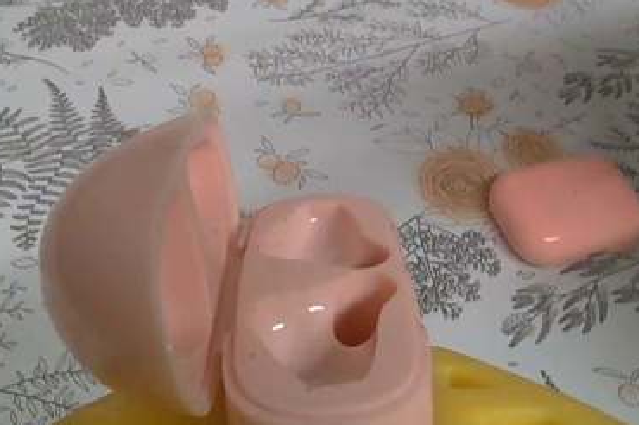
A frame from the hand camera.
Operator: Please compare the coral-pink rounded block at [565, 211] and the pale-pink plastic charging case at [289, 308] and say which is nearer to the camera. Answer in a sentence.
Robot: The nearer one is the pale-pink plastic charging case.
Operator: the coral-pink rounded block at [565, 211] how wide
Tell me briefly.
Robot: 1.6 in
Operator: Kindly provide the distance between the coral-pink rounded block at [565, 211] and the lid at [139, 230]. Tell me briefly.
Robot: Just about 9.2 in.
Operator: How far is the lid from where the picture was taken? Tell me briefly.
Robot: Close to 2.3 in.
